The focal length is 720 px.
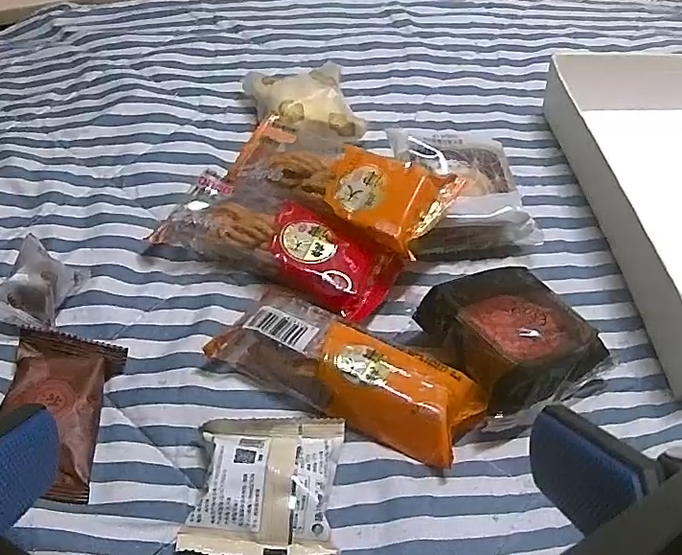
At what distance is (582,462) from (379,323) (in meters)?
0.262

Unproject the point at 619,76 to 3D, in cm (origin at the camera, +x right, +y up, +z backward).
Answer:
(21.8, 15.3, -51.2)

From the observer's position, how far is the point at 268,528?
0.901 feet

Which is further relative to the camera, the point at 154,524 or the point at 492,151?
the point at 492,151

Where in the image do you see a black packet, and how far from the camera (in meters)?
(511, 327), 0.346 meters

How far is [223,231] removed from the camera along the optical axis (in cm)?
38.8

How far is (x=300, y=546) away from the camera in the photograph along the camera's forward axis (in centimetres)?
27.3

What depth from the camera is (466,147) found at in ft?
1.447

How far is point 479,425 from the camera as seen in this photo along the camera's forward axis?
1.073ft

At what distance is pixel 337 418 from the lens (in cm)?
32.6

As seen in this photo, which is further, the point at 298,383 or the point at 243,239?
the point at 243,239

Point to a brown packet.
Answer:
(56, 399)

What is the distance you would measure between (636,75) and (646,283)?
0.217 m

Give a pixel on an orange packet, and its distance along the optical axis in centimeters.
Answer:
(353, 379), 31.9 centimeters

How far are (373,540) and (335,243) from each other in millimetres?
162

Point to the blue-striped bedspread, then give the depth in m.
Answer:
(105, 81), 0.525 m

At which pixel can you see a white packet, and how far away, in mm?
(262, 489), 280 mm

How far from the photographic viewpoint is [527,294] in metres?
0.369

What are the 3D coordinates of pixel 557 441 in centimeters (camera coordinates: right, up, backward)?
(4.2, -3.1, -13.1)

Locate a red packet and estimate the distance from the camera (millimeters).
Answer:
(297, 248), 377 millimeters

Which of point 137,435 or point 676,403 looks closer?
point 137,435

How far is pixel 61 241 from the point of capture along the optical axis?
1.304 ft

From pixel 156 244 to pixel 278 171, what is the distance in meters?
0.082
